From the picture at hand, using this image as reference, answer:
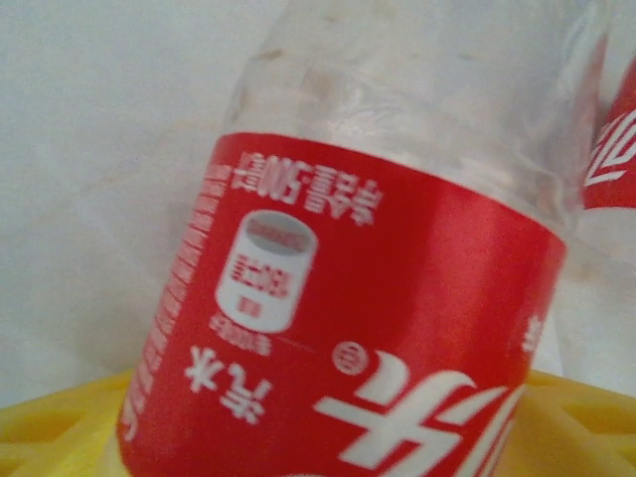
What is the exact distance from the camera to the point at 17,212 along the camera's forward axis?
86mm

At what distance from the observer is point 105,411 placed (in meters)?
0.069

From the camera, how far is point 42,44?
3.38 inches

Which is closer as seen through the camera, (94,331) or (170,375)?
(170,375)

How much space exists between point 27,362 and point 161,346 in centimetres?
4.9

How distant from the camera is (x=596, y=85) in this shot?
0.408ft

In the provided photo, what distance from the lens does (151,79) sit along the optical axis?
0.091 m

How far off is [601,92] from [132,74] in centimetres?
14.0

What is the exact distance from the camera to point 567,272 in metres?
0.117

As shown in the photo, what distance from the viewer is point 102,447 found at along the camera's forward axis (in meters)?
0.063

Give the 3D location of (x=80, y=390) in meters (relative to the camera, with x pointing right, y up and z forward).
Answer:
(-0.048, -0.030, 0.077)

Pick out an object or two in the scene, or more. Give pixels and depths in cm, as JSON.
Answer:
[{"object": "red-label bottle", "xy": [358, 329], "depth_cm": 5.1}]

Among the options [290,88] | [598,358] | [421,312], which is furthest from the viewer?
[598,358]

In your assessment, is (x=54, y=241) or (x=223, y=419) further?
(x=54, y=241)

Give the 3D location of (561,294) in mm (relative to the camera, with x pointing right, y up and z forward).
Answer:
(73, -17, 117)

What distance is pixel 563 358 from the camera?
11.7cm

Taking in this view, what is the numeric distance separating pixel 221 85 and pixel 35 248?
0.056 m

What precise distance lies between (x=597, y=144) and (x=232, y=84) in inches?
4.45
